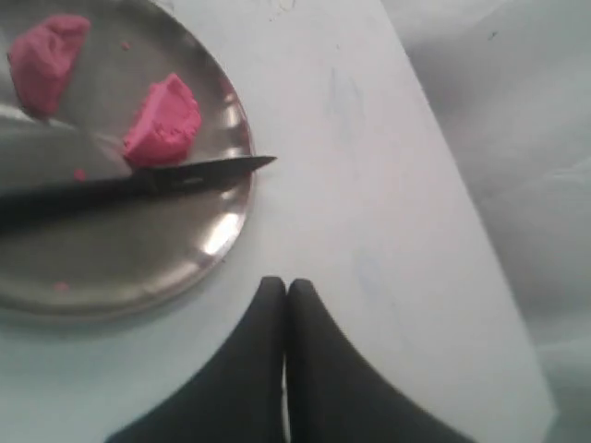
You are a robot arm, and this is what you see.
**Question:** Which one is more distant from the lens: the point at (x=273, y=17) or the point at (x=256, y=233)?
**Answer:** the point at (x=273, y=17)

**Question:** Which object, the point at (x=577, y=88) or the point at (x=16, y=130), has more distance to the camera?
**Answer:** the point at (x=577, y=88)

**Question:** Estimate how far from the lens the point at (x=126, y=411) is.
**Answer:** 26.5 cm

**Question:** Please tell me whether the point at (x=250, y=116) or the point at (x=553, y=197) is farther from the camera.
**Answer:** the point at (x=553, y=197)

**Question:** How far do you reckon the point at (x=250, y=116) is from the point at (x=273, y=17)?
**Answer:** 15.0 cm

